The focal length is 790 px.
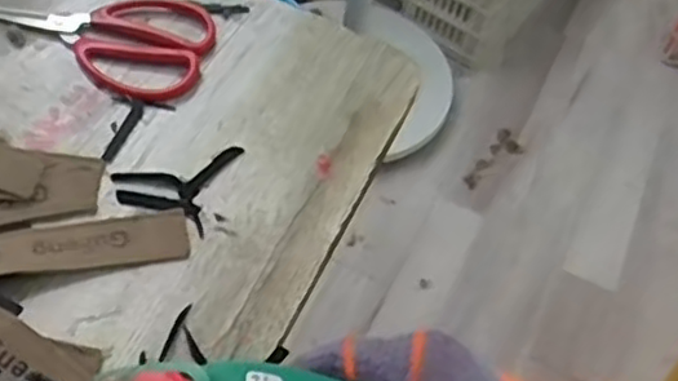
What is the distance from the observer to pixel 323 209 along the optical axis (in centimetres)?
52.8

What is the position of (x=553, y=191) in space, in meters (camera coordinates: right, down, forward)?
(0.327, 0.001, 1.225)

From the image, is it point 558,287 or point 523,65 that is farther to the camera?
point 523,65

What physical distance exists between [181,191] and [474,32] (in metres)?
0.892

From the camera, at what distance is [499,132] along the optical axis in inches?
50.76

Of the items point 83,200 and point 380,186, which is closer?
point 83,200

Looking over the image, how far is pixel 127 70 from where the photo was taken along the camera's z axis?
1.910 feet

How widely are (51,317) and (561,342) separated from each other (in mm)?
784

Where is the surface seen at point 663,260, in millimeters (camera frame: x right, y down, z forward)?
(473, 101, 1187)

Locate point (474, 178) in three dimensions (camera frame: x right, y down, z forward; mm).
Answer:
(213, -19, 1257)

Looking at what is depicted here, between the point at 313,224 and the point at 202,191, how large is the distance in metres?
0.079

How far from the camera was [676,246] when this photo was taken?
118.9 cm

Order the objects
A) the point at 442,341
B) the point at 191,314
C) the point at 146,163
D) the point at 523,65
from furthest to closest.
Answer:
the point at 523,65 → the point at 146,163 → the point at 191,314 → the point at 442,341

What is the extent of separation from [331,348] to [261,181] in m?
0.205

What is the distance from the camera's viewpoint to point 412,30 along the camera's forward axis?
133.0 cm

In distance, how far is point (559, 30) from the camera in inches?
52.85

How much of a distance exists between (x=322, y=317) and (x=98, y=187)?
0.619 m

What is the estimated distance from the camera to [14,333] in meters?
0.437

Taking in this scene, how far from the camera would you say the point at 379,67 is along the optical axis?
23.75 inches

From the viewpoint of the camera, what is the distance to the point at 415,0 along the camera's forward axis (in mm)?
1331

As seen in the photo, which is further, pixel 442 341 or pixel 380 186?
pixel 380 186

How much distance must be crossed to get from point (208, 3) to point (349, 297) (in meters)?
0.584

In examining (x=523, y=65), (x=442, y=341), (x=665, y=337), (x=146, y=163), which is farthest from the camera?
(x=523, y=65)
